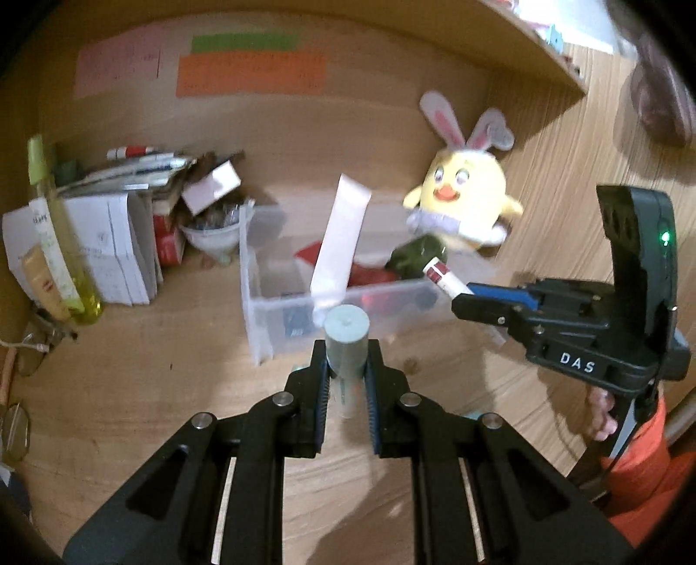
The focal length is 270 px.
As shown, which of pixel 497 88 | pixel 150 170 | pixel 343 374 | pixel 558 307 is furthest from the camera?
pixel 497 88

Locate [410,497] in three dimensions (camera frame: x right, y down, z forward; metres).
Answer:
(0.047, 0.162, 0.147)

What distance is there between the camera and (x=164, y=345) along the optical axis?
21.3 centimetres

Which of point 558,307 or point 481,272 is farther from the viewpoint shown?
point 481,272

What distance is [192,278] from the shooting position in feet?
0.96

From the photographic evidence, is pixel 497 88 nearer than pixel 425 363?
No

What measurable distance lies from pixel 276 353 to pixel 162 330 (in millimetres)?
129

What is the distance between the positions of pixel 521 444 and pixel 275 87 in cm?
42.0

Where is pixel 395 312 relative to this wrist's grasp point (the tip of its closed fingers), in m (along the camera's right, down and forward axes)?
(0.045, -0.006, 0.116)

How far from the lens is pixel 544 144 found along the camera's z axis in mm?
305

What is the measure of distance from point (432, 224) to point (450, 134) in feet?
0.57

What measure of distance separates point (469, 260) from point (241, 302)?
0.27m

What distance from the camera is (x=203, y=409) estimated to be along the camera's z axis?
178 mm

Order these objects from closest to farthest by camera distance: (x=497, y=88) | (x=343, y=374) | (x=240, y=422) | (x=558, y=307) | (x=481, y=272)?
(x=240, y=422)
(x=343, y=374)
(x=558, y=307)
(x=481, y=272)
(x=497, y=88)

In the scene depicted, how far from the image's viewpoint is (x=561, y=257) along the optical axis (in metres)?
0.33

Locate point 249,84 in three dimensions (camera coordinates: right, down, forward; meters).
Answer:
(-0.133, -0.268, 0.274)

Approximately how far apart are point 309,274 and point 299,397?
0.26 m

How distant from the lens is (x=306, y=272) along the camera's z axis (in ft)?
1.11

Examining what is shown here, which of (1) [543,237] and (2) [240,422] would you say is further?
(1) [543,237]

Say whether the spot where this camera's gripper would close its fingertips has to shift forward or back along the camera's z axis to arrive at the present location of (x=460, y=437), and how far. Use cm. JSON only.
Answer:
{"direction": "back", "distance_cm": 6.8}

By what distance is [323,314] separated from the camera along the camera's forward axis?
211mm

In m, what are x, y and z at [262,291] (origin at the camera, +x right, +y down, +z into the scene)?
(-0.097, 0.012, 0.297)

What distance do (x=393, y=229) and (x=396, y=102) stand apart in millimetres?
218

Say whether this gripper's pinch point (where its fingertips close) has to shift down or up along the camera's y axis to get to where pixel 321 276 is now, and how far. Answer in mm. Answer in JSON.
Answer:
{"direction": "up", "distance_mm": 39}

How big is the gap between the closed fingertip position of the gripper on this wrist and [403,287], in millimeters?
108

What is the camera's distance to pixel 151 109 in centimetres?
23.2

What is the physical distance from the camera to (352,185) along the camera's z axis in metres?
0.18
